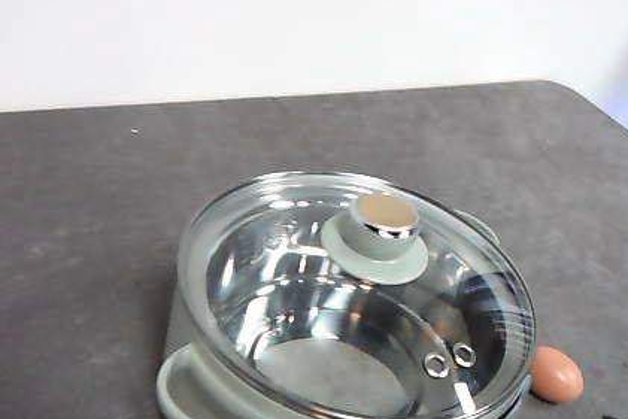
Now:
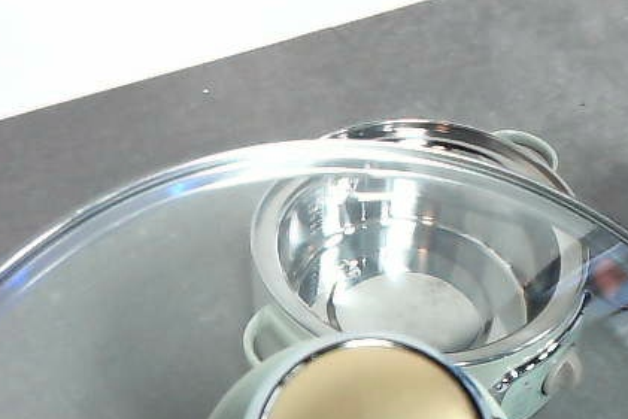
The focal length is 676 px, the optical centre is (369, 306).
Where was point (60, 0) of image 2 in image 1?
out of view
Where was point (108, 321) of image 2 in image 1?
out of view
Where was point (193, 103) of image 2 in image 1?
[118, 140]
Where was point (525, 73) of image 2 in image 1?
[456, 172]
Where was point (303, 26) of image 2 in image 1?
[245, 89]
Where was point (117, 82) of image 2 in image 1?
[37, 105]
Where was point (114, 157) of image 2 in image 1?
[20, 178]
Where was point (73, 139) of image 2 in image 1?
out of view
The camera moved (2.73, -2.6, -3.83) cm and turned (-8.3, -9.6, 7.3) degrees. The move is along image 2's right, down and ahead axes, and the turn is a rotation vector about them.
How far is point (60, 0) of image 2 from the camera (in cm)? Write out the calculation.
Match in image 1: out of view, so can't triangulate
Estimated depth ≈ 68.6 cm
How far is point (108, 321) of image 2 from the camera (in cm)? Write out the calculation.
Match in image 1: out of view, so can't triangulate
Estimated depth ≈ 56.9 cm
